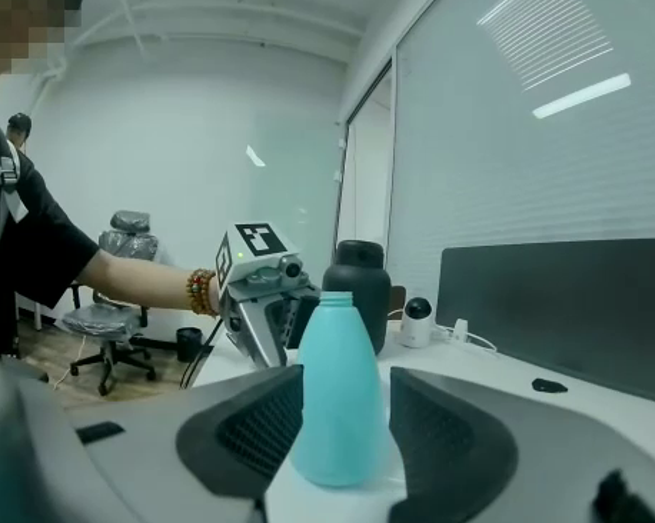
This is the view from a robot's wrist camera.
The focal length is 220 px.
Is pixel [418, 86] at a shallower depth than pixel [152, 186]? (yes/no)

yes

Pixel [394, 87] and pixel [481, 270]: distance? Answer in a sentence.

The distance is about 119 cm.

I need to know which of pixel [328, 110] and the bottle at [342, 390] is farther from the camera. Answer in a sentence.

The farther one is pixel [328, 110].

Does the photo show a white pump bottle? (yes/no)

no

